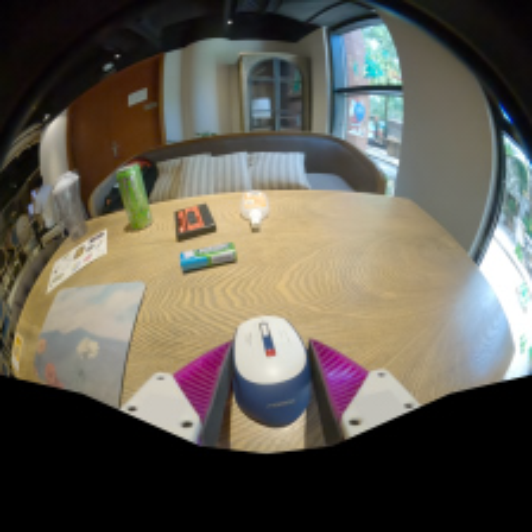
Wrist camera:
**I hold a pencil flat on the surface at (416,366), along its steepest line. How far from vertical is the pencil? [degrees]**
approx. 90°

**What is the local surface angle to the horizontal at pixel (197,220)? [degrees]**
approx. 1°

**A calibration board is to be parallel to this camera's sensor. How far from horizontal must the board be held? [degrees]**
approx. 50°

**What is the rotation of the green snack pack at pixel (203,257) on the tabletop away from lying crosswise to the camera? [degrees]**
approx. 15°

